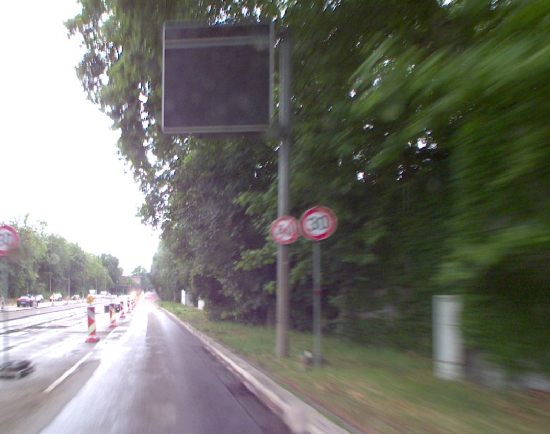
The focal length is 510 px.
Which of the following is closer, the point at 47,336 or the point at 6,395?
the point at 6,395

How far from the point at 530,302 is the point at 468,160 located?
2307mm

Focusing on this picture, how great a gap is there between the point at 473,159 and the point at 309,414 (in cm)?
498

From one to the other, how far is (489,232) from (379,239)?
3.53 metres

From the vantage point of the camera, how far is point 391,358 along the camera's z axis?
976 centimetres

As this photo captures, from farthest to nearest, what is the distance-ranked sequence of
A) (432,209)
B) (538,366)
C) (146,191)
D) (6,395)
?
1. (146,191)
2. (432,209)
3. (538,366)
4. (6,395)

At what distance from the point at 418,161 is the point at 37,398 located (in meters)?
9.46

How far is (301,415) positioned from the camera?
595cm

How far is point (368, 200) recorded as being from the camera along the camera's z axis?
13.2 m

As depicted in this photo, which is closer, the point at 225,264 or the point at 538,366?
the point at 538,366

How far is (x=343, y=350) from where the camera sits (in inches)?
455

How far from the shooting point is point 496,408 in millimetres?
6875

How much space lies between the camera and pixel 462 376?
882 cm

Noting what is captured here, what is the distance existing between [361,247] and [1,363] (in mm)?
9126

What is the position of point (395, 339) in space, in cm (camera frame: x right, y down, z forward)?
(269, 291, 1274)

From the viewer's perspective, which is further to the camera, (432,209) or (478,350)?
(432,209)

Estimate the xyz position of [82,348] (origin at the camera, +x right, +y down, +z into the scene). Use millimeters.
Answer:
(-5760, 3824, 13996)

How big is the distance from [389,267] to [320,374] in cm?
498

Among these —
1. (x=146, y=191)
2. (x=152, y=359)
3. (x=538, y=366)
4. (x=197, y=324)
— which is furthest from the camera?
(x=146, y=191)

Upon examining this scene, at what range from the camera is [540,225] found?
287 inches

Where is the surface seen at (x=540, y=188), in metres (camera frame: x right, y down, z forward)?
(3.68, -0.32, 8.71)

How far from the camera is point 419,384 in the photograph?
7.55 metres

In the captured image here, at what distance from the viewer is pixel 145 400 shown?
22.7 feet
